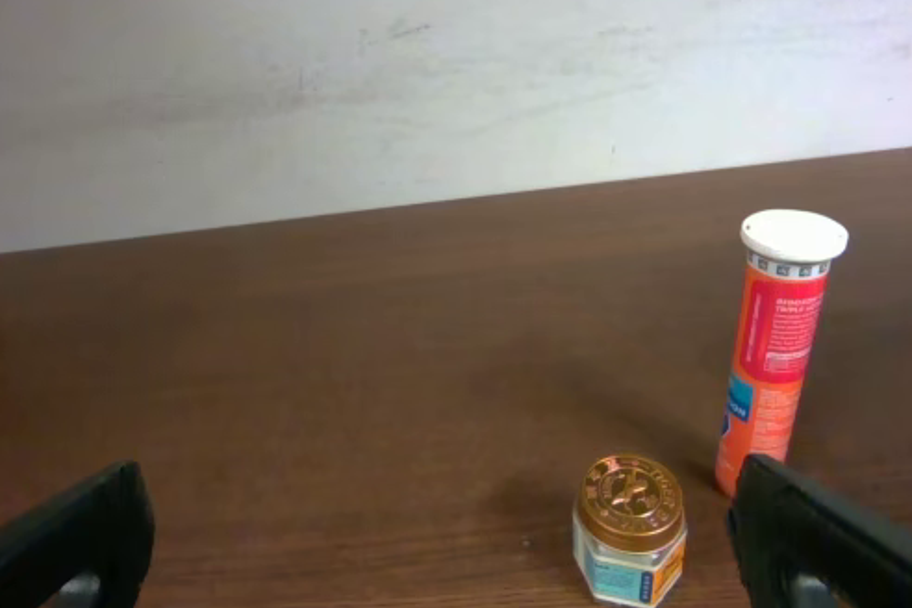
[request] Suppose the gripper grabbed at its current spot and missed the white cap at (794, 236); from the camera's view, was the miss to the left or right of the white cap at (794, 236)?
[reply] Left.
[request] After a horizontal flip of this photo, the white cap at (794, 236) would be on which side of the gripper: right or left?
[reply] Left.
